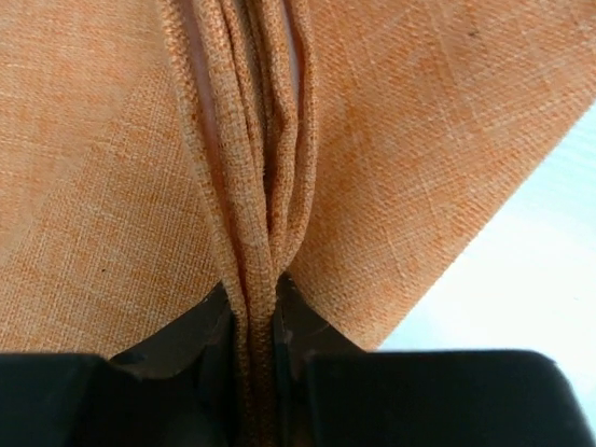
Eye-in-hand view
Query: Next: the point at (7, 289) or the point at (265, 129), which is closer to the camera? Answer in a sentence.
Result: The point at (265, 129) is closest.
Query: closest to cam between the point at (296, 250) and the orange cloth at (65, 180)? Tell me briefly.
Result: The point at (296, 250), by the look of it.
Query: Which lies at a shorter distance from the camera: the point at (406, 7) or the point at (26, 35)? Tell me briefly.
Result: the point at (406, 7)
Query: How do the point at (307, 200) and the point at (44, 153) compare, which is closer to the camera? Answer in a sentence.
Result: The point at (307, 200) is closest.
